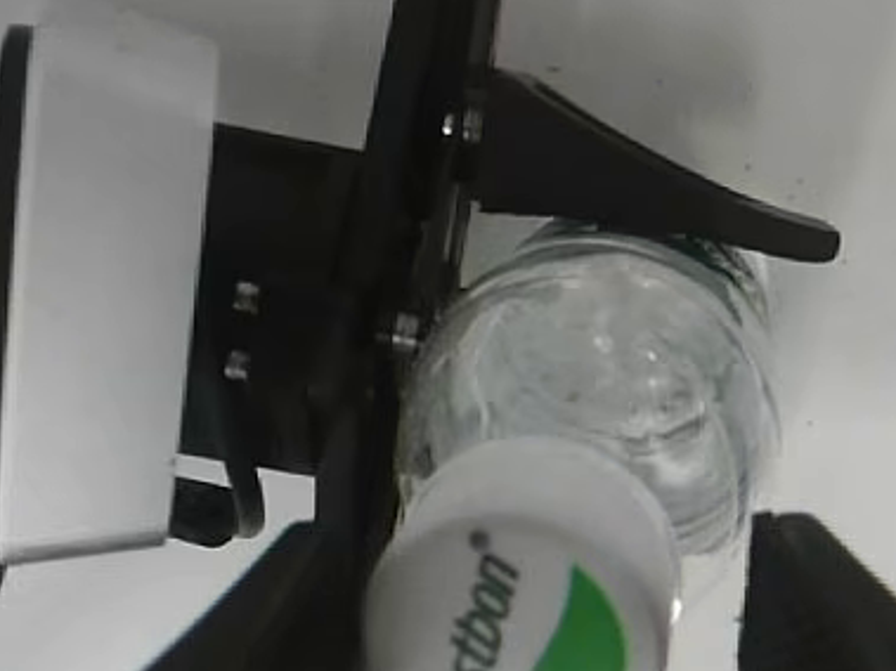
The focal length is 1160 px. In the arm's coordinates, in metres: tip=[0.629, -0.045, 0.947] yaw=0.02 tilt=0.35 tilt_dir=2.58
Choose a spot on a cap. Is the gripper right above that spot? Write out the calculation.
Cap: pixel (518, 641)
Where the gripper would land: (547, 601)
Error right in the picture: about 0.002 m
Error up in the picture: about 0.005 m (measured in the arm's xy plane; from this camera angle, the point appears below the landing spot)
Picture right, in the arm's axes = (cos(yaw), sin(yaw)) = (cos(0.02), sin(0.02)) = (1.000, 0.020)
Picture up, in the arm's axes = (-sin(yaw), cos(yaw)) = (-0.020, 1.000)
Move = error right * picture right + error up * picture up = 0.002 * (1.000, 0.020) + 0.005 * (-0.020, 1.000) = (0.002, 0.005) m
Goal = tip + move = (0.629, -0.045) + (0.002, 0.005) = (0.631, -0.040) m
Length of the move = sqrt(0.002^2 + 0.005^2) = 0.005 m
Lined up (within 0.02 m)? 0.005 < 0.02, so yes
